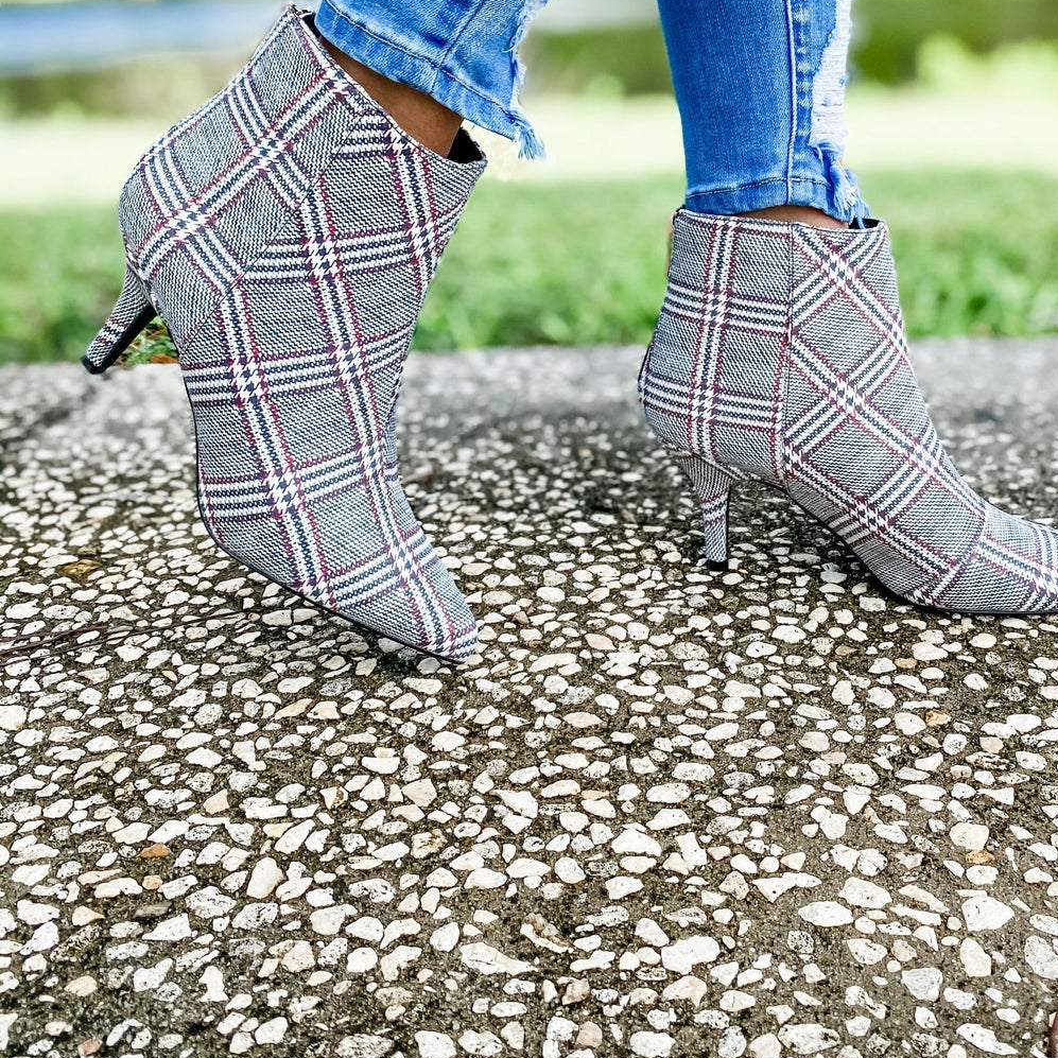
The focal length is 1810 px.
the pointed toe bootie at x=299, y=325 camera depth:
0.784 meters
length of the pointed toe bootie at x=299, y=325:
0.260 meters
